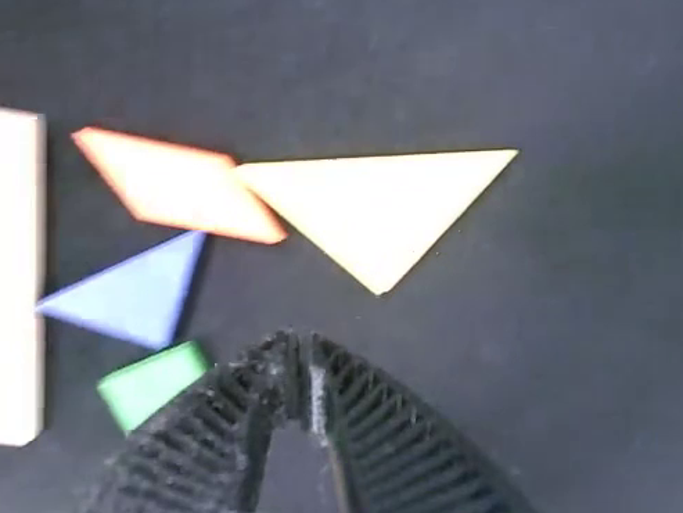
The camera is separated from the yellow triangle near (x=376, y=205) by 23cm.
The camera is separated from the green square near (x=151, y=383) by 24cm.
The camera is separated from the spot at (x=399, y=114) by 23cm.
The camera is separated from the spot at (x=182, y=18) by 21cm.
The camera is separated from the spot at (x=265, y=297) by 24cm.
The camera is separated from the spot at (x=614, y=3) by 23cm.
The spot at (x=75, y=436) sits 25cm from the camera.
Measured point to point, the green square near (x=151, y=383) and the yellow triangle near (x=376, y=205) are 11cm apart.
